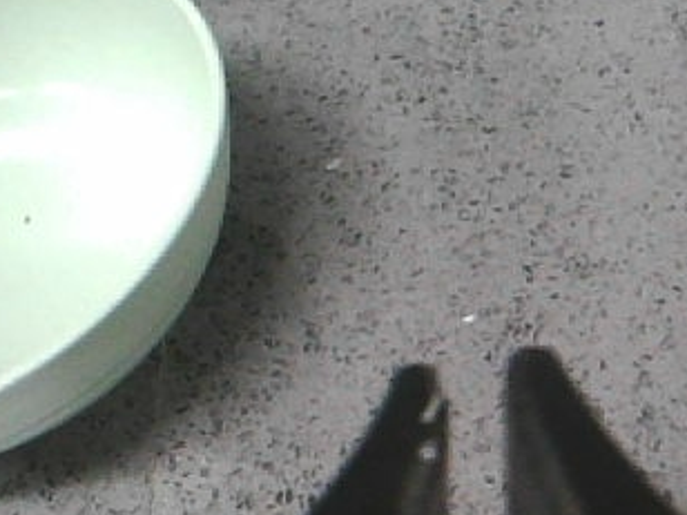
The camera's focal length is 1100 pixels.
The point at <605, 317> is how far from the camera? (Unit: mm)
Approx. 253mm.

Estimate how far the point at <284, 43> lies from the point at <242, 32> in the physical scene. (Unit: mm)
Approx. 14mm.

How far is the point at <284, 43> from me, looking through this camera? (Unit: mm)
Approx. 320mm.

